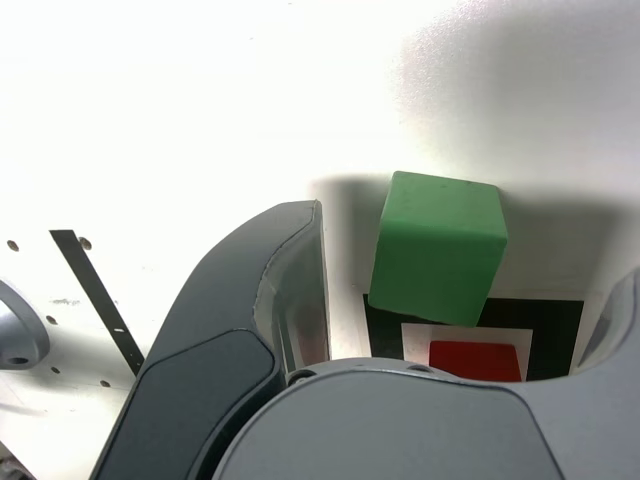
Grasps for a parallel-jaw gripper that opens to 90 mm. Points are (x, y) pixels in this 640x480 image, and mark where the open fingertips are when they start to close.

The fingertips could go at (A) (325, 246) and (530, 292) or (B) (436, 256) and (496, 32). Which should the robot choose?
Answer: A

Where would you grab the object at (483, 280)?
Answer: [[357, 220], [513, 244]]

